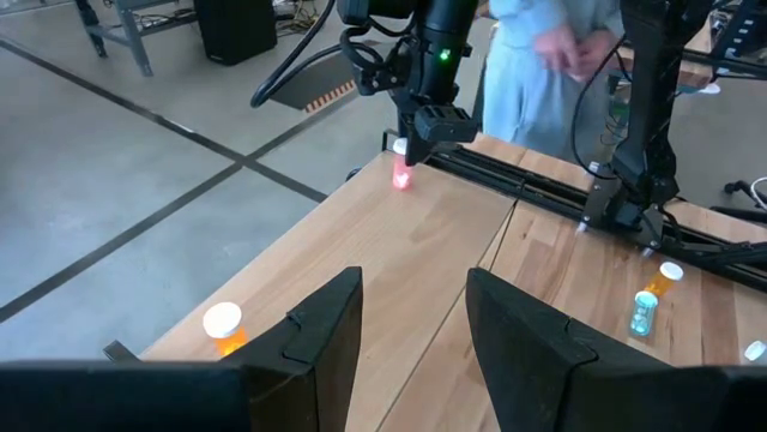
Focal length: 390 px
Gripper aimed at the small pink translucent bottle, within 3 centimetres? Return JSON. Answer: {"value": false}
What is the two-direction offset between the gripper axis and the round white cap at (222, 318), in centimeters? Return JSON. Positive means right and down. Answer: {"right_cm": -13.0, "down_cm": 10.8}
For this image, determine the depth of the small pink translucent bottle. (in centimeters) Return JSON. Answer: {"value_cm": 49.2}
